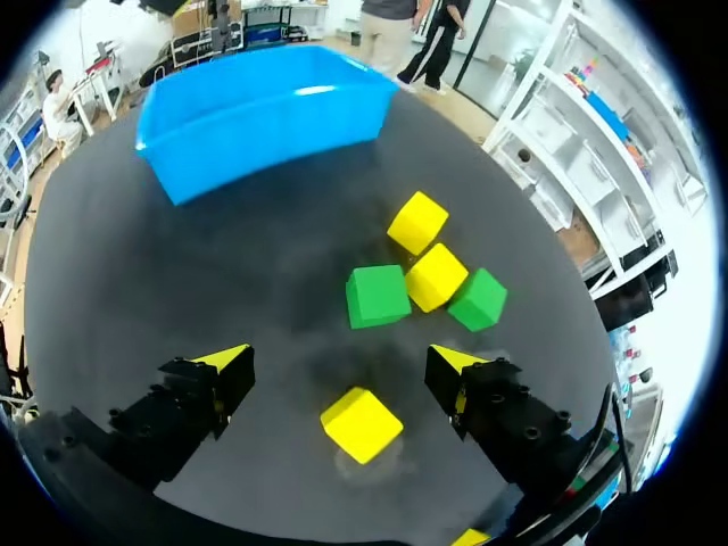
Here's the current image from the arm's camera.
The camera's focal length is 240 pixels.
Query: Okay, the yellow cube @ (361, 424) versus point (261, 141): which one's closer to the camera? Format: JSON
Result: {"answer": "yellow cube @ (361, 424)"}
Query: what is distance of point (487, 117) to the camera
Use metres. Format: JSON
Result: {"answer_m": 1.935}
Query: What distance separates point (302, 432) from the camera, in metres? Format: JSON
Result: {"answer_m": 0.110}
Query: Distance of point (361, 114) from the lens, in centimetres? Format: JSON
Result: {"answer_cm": 19.1}
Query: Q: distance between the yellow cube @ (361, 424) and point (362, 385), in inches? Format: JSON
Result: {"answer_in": 1.4}
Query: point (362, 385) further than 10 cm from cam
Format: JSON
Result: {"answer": true}
